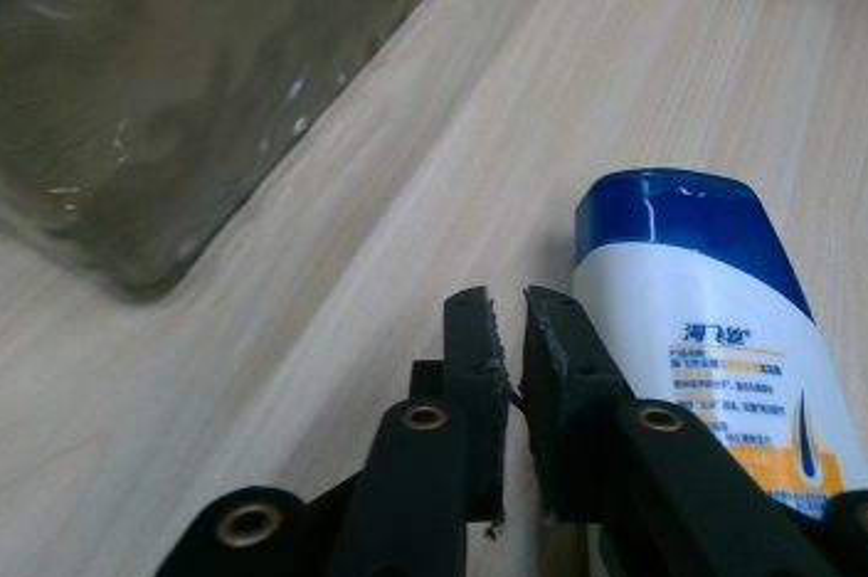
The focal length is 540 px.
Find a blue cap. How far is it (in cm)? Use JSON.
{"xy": [691, 210], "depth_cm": 12.1}
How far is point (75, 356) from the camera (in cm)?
12.3
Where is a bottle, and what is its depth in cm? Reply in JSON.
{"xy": [689, 289], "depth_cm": 11.2}
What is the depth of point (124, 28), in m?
0.083
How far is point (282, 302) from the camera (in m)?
0.135
